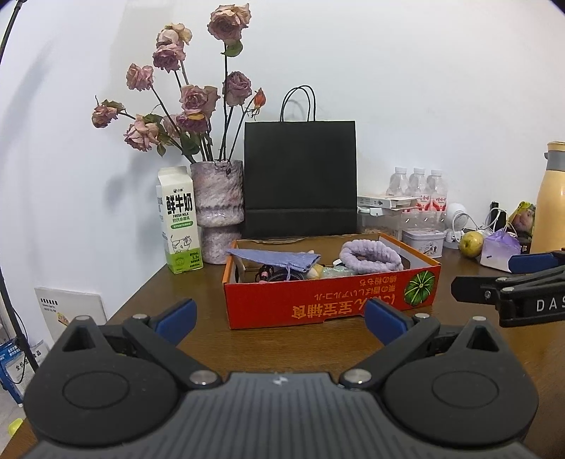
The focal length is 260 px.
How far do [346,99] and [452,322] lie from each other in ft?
1.969

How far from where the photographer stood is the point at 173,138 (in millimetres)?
565

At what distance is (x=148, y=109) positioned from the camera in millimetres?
628

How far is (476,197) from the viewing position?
2.305 ft

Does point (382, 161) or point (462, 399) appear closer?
point (462, 399)

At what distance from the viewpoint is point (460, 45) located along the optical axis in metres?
0.572

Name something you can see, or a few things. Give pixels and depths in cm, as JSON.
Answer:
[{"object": "milk carton", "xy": [180, 219], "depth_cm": 54.3}, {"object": "blue-purple drawstring pouch", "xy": [275, 258], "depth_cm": 43.0}, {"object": "red cardboard box", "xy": [318, 304], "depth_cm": 34.7}, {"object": "brown wooden table", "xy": [283, 350], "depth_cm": 30.5}, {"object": "black paper bag", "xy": [300, 180], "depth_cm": 58.0}, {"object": "purple fluffy headband", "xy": [367, 256], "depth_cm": 40.4}]

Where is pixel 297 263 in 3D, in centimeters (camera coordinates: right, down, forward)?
(2.4, 4.3, 40.1)

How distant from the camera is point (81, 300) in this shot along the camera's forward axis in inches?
29.68

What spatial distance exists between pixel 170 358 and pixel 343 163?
562 millimetres

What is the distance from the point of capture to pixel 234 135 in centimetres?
65.1

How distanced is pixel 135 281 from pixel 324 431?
0.861 metres

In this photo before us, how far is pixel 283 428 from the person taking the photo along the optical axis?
0.042 meters

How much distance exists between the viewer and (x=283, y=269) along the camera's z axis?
1.366 ft

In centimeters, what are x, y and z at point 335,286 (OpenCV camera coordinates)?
(7.3, 6.8, 34.2)

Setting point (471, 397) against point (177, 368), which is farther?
point (177, 368)

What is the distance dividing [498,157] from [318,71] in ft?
2.267

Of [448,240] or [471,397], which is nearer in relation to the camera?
[471,397]
